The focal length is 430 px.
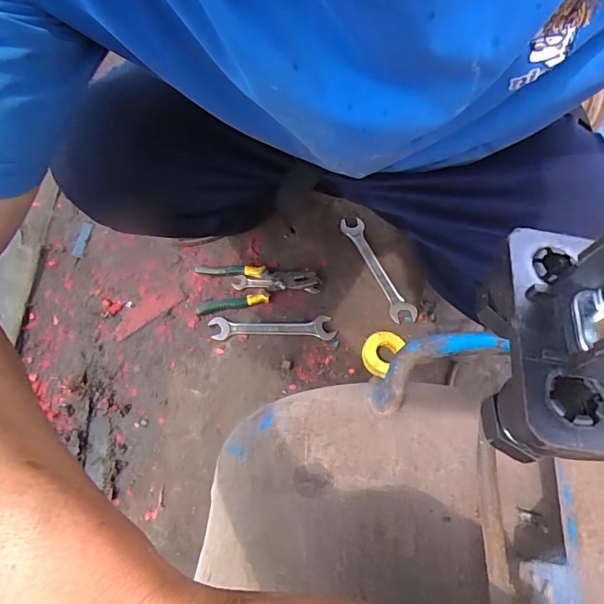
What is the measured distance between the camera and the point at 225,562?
24.6 cm

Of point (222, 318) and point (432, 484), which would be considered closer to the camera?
point (432, 484)

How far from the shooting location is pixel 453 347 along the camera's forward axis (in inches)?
8.35

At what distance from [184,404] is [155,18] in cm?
49.3

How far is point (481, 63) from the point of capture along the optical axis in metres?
0.225

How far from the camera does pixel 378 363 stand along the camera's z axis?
659 millimetres

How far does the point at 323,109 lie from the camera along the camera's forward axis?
259 mm

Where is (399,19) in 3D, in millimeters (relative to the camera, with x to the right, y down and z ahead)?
(44, -127, 195)

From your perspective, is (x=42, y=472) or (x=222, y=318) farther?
(x=222, y=318)

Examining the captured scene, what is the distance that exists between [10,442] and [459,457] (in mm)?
195

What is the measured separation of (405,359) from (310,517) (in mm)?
95

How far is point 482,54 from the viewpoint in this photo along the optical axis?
219mm

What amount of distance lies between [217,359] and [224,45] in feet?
1.565

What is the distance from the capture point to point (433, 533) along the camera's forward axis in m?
0.202

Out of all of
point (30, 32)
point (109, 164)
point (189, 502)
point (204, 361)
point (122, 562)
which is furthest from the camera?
point (204, 361)

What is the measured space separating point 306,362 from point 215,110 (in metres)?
0.427

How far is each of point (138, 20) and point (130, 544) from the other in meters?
0.237

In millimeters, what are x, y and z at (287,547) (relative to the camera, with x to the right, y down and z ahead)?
(-8, 127, 221)

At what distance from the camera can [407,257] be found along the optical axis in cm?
75.9

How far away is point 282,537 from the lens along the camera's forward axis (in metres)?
0.225

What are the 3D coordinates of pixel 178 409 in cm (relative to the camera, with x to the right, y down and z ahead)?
(-17.5, 15.2, 60.6)

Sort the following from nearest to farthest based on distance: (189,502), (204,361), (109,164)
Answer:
(109,164) → (189,502) → (204,361)

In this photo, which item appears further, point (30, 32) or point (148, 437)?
point (148, 437)
